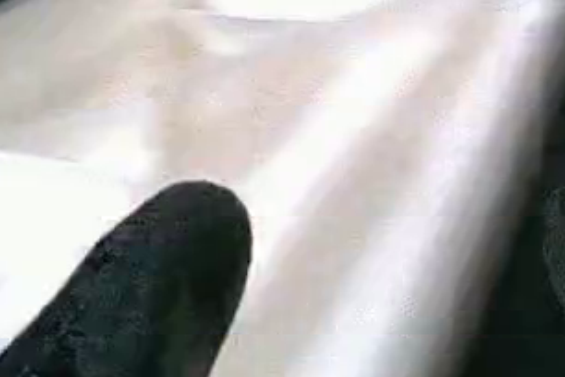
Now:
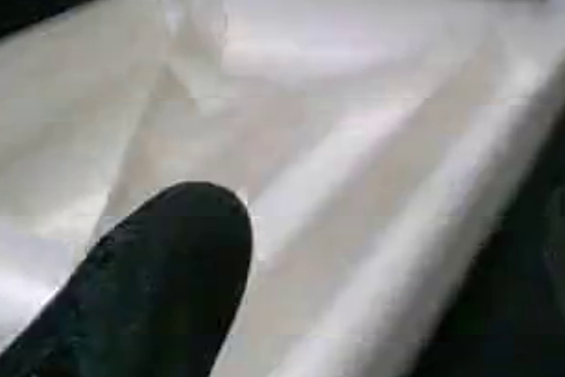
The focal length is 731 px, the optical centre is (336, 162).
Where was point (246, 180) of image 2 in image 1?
[262, 126]
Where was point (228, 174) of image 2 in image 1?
[250, 118]
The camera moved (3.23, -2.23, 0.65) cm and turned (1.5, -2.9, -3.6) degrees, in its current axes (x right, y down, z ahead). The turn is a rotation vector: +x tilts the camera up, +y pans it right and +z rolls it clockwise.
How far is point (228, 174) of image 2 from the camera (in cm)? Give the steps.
Same point in image 1: (250, 118)
Lens distortion: small
With the camera's turn undone = (250, 118) rotated by (-1.5, 2.9, 3.6) degrees = (290, 133)
Disparity in x = 290 - 228 = 62 px
Pixels from centre = 290 - 336 = -46 px
Depth = (focal length * move right - pixels from centre * move ahead) / disparity = (731 * 3.23 - (-46) * 0.65) / 62 = (2361.13 - (-29.9)) / 62 = 2391.03 / 62 = 38.6 cm
